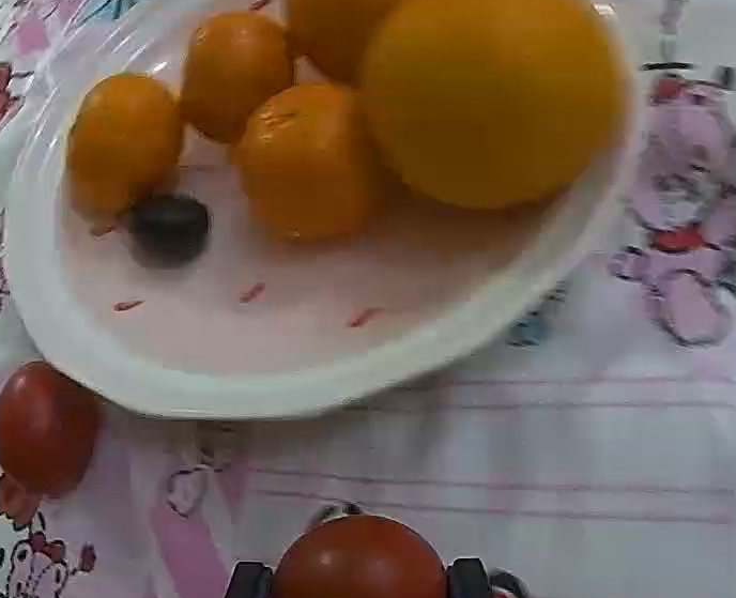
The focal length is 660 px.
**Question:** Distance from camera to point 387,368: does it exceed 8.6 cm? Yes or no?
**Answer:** Yes.

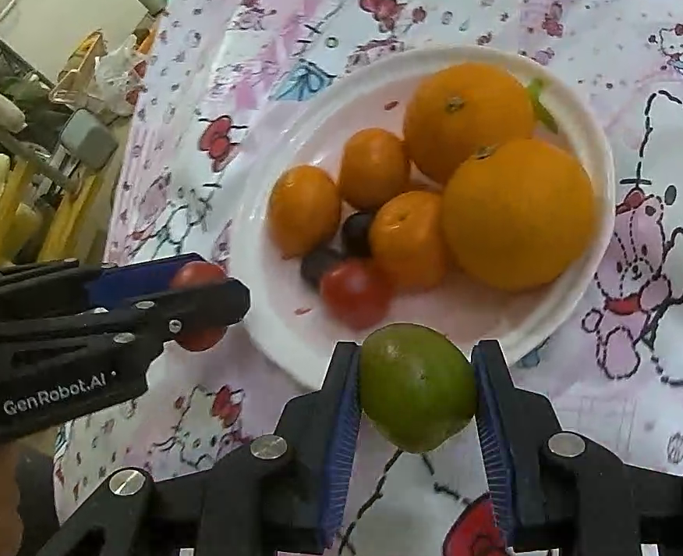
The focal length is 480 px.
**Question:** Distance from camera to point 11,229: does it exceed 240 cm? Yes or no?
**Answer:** No.

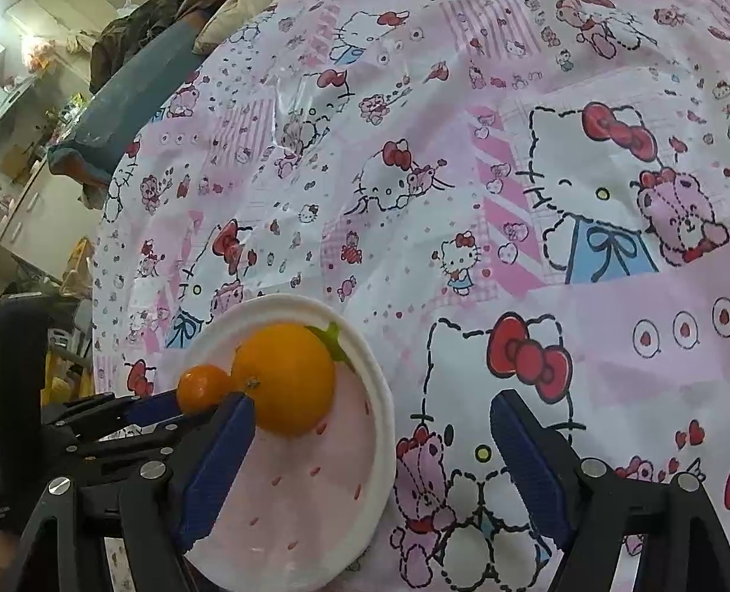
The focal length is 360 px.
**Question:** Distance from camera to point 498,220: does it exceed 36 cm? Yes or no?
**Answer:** No.

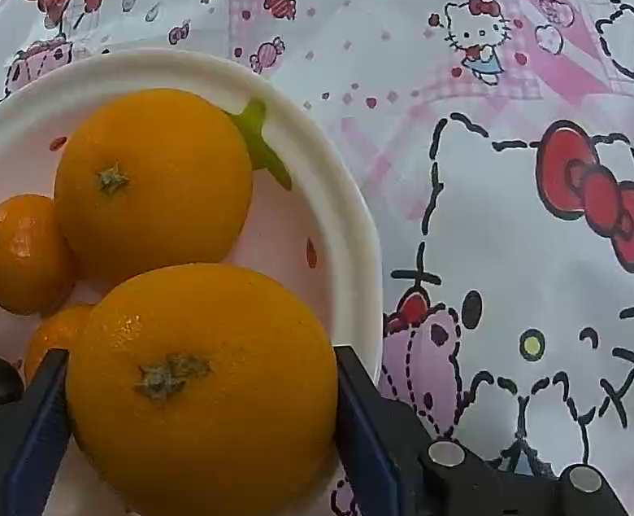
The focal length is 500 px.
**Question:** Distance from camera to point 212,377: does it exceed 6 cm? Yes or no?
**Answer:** Yes.

